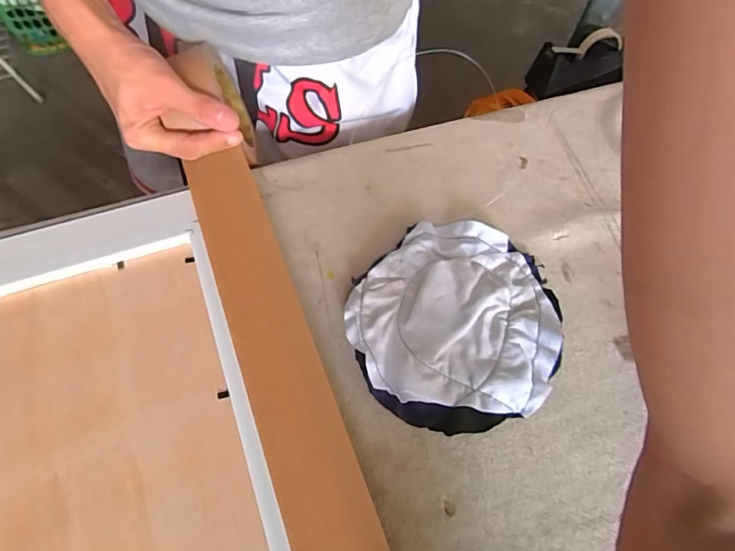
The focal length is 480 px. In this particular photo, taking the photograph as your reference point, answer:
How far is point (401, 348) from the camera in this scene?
330 mm

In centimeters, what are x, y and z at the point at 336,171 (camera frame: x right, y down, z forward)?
(-2.7, -9.1, 42.4)

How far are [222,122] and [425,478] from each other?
0.297 metres

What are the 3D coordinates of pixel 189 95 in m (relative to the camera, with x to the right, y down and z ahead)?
(-0.134, -0.136, 0.364)

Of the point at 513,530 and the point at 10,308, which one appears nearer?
the point at 513,530

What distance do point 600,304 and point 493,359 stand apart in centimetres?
10.7

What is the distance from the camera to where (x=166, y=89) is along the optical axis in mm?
359

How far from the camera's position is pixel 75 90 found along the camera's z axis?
1724 mm

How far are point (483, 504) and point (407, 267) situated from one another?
0.166 m

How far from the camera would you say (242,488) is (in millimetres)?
275

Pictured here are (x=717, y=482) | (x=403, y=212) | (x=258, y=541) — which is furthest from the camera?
(x=403, y=212)

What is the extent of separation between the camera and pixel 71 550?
0.258 meters

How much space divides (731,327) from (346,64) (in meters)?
0.391

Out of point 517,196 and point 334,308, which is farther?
point 517,196

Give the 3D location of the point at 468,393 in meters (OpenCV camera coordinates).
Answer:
(0.067, 0.078, 0.316)

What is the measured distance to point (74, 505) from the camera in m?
0.270

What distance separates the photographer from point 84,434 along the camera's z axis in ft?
0.949

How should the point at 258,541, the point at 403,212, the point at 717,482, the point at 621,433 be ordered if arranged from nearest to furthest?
1. the point at 717,482
2. the point at 258,541
3. the point at 621,433
4. the point at 403,212

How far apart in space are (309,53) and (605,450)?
0.374 m

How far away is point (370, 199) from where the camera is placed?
409 millimetres

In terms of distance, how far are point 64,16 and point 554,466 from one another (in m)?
0.448

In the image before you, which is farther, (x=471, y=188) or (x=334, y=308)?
(x=471, y=188)

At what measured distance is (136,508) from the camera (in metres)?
0.270
